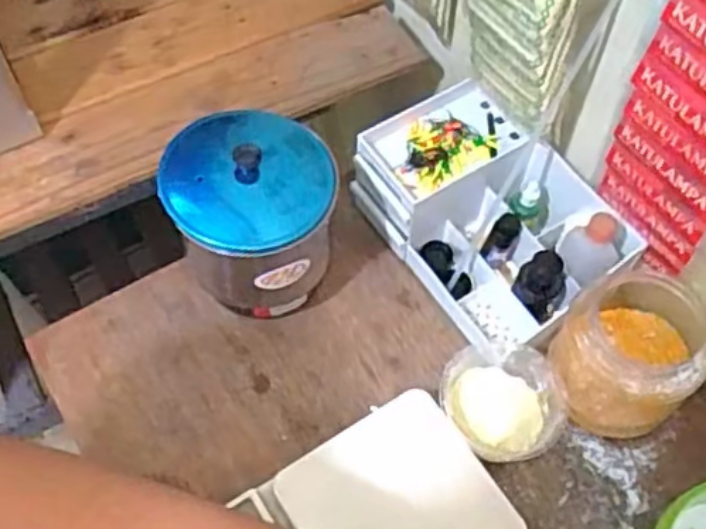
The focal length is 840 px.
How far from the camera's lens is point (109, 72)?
2.637ft

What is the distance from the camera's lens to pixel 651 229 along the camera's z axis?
67.6cm

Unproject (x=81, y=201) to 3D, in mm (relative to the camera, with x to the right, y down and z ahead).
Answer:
(-239, -55, 738)

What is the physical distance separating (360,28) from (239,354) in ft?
1.130

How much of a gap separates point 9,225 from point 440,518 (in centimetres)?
43.5

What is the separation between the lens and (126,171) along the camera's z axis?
0.748m

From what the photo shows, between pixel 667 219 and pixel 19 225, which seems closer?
pixel 667 219

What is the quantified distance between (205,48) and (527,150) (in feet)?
1.064

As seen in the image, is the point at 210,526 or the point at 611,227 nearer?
the point at 210,526

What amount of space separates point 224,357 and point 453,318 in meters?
0.207

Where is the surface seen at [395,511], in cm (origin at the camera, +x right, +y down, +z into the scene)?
(3.3, 19.0, 64.7)

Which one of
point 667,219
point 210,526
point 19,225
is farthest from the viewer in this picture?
point 19,225

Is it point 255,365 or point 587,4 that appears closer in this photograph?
point 587,4

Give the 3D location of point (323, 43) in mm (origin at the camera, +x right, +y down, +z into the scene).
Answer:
(-29, -218, 825)

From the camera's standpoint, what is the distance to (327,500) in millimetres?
648

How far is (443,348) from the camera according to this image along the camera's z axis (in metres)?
0.752

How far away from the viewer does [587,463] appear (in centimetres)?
70.7

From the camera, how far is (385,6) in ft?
2.816

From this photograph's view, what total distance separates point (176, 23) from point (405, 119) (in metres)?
0.252

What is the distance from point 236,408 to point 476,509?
0.727ft

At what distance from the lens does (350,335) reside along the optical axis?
76.4cm

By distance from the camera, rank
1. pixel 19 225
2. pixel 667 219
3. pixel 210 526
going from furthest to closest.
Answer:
pixel 19 225 → pixel 667 219 → pixel 210 526

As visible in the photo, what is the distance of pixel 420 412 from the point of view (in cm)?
67.9
